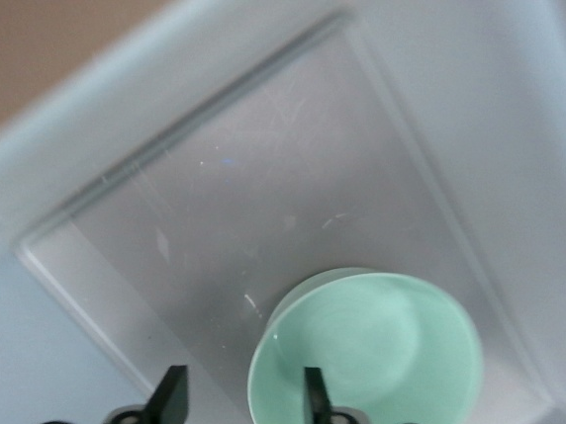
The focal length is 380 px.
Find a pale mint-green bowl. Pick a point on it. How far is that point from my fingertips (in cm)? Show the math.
Where the fingertips would meet: at (245, 386), depth ≈ 16.4 cm
Pale mint-green bowl: at (392, 343), depth ≈ 23.7 cm
Forward = object depth - fingertip depth = 23.7 - 16.4 = 7.3 cm
Right of the fingertips ≈ 8.7 cm
Down from the fingertips ≈ 0.1 cm
Total distance = √(forward² + right² + down²) = √(7.3² + 8.7² + 0.1²) = 11.4 cm
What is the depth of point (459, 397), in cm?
21.0
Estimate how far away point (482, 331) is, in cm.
24.8
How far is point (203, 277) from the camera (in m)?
0.224
